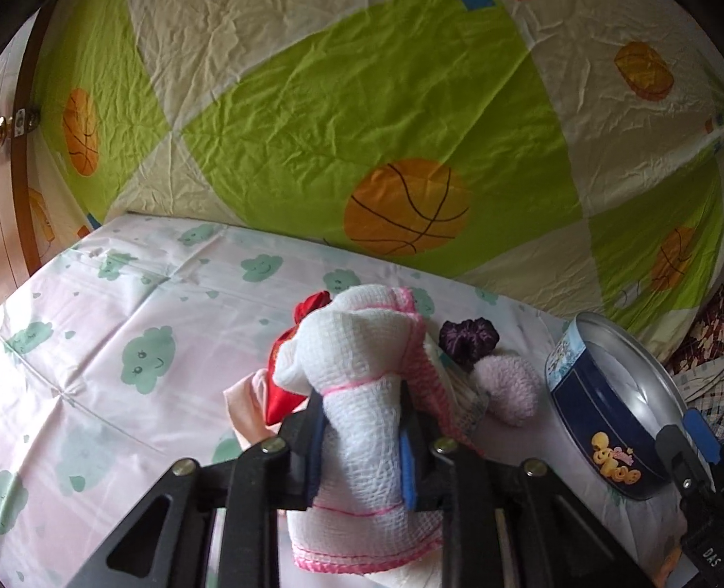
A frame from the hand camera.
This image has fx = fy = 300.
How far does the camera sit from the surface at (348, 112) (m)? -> 0.277 m.
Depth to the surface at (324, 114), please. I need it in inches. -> 11.0 in.
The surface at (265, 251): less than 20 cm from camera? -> Nope.
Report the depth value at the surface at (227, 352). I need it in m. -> 0.213 m.
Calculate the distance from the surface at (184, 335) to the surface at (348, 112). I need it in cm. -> 27.2 cm.
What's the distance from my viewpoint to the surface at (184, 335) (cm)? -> 21.1 cm.
